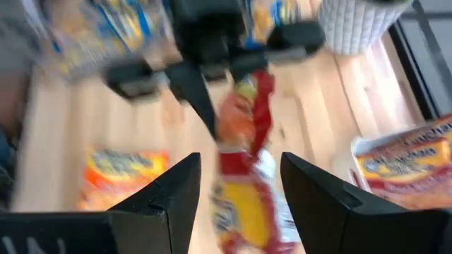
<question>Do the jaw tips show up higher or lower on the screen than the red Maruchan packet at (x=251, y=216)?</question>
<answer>higher</answer>
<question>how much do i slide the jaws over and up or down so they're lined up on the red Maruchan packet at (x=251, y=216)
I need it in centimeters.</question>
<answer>right 0.7 / down 4.9</answer>
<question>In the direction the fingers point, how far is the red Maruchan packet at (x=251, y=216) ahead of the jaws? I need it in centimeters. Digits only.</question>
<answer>2.0</answer>
